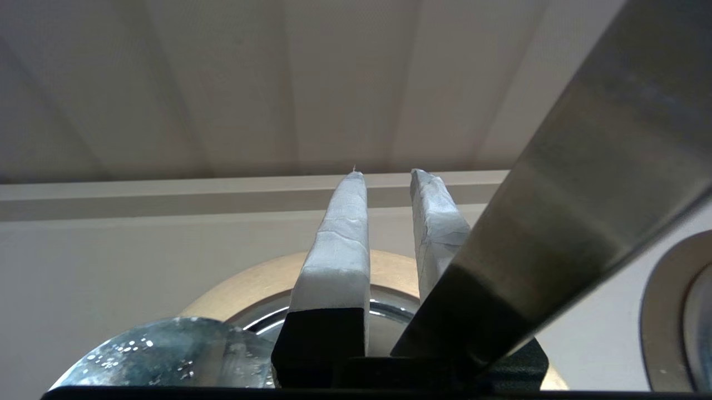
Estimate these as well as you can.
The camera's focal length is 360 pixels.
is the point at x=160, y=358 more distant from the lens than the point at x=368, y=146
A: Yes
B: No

B

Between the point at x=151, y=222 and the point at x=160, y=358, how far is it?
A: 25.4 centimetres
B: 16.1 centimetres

B

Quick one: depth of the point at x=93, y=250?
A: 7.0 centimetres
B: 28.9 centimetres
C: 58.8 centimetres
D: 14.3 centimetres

B

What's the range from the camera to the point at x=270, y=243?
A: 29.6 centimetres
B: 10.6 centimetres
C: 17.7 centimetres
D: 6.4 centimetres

A

